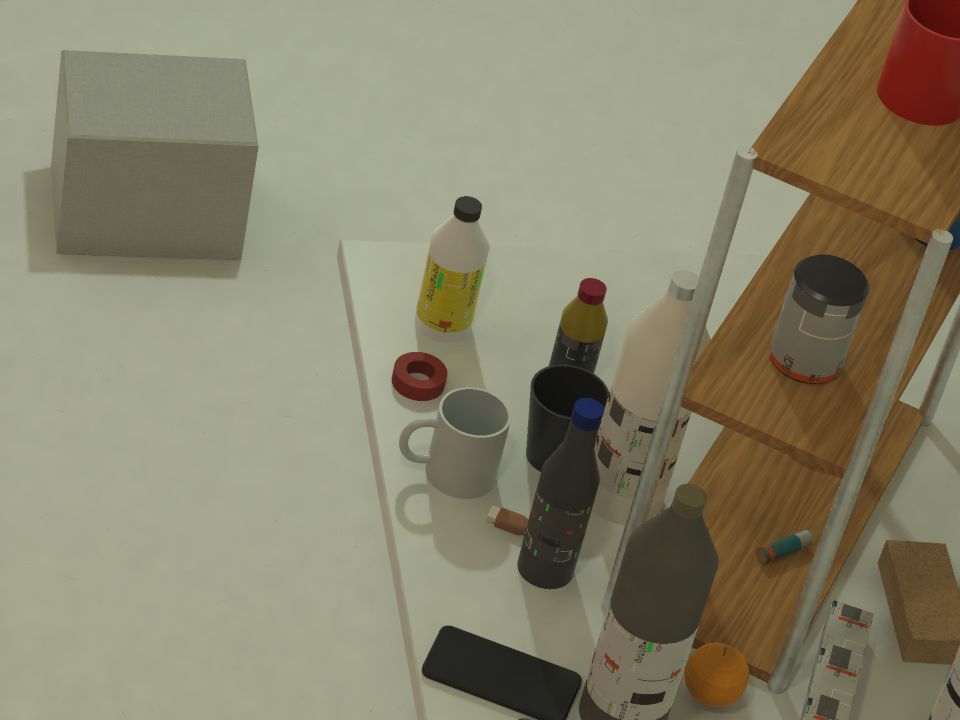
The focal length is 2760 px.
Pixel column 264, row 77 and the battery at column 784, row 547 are 2.00 m apart.
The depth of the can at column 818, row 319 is 2.64 m.
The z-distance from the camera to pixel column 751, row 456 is 3.05 m.
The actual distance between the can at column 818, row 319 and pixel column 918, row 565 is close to 0.41 m.
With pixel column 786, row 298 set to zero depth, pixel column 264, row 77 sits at 2.00 m.
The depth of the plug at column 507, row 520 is 2.91 m.
